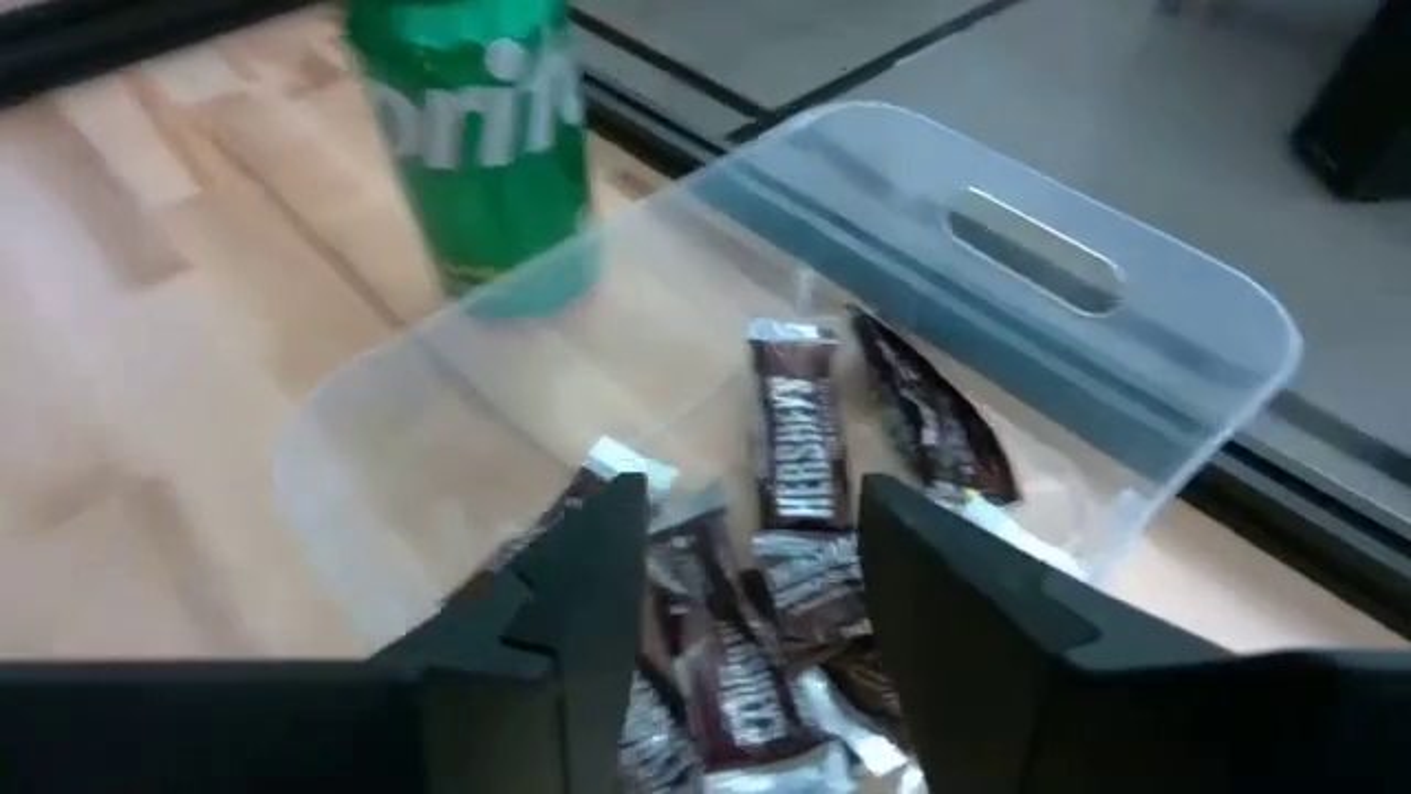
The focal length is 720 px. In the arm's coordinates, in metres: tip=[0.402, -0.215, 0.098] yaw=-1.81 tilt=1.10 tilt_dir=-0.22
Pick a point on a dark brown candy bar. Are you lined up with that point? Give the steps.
Dark brown candy bar: pixel (942, 437)
Spot straight below the gripper: (759, 699)
Offset right in the picture ≈ 0.059 m
Offset up in the picture ≈ 0.076 m
Picture right, in the arm's axes = (cos(yaw), sin(yaw)) = (cos(-1.81), sin(-1.81)) = (-0.237, -0.972)
Picture up, in the arm's axes = (-sin(yaw), cos(yaw)) = (0.972, -0.237)
Move = offset right * picture right + offset up * picture up = 0.059 * (-0.237, -0.972) + 0.076 * (0.972, -0.237) = (0.060, -0.075) m
New position = tip + move = (0.402, -0.215) + (0.060, -0.075) = (0.462, -0.290) m
Length of the move = sqrt(0.060^2 + (-0.075)^2) = 0.096 m
Lined up (within 0.02 m)? 0.096 >= 0.02, so no
